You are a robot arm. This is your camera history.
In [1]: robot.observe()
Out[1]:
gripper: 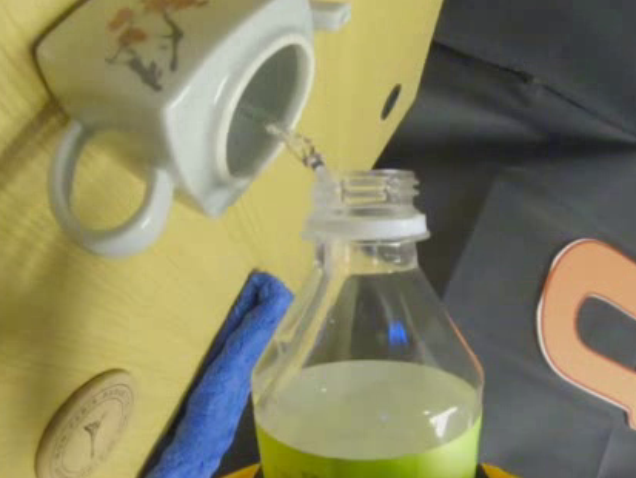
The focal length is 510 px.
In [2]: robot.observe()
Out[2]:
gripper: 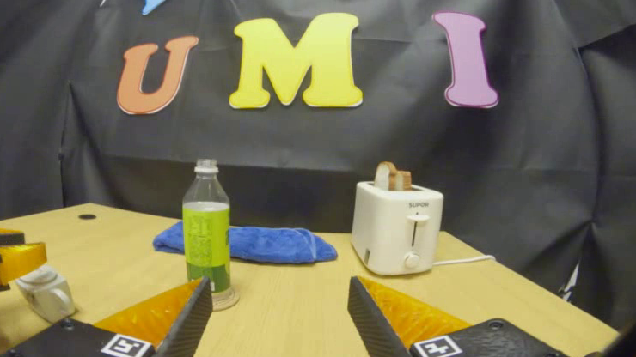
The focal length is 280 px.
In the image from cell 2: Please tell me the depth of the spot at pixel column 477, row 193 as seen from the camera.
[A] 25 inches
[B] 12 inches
A

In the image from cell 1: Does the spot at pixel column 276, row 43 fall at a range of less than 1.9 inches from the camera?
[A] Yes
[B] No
B

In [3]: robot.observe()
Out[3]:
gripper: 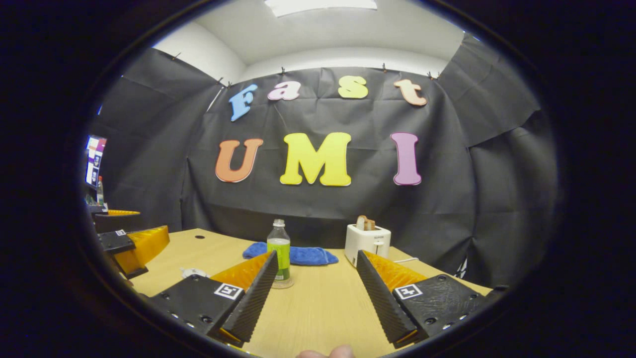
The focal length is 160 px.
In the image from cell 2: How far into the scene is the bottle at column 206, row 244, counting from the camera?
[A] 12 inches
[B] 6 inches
A

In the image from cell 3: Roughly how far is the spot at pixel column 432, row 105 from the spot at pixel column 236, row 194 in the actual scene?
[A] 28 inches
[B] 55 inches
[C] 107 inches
B

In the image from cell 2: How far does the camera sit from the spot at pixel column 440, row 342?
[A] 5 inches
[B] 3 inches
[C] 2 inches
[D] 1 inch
B

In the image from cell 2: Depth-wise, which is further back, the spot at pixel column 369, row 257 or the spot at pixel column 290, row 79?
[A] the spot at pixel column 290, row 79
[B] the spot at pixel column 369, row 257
A

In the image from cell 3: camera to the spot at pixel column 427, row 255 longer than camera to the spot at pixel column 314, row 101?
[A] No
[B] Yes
A

